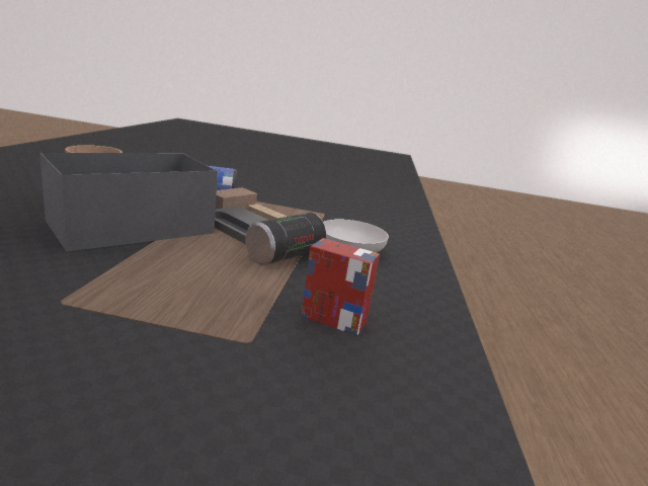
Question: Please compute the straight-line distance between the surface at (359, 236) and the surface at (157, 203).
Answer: About 36 centimetres.

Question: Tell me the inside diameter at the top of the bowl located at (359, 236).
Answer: About 12 centimetres.

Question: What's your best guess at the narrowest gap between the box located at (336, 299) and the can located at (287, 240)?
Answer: About 11 centimetres.

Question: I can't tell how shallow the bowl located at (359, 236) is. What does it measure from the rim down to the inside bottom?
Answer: About 3 centimetres.

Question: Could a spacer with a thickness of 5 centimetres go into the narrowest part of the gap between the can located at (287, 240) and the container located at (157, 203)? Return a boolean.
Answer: True

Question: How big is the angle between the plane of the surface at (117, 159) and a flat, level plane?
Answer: About 90°.

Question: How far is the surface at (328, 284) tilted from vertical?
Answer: About 0°.

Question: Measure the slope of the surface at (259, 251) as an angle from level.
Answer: About 90°.

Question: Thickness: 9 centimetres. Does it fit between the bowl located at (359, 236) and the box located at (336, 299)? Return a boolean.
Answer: True

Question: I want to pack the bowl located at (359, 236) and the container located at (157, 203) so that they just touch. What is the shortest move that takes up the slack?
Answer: About 18 centimetres.

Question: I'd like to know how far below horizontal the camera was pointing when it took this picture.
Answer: About 20°.

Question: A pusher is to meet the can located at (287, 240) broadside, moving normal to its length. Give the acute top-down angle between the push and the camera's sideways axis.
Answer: About 39°.

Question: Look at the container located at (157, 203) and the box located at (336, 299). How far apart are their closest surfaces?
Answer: About 28 centimetres.

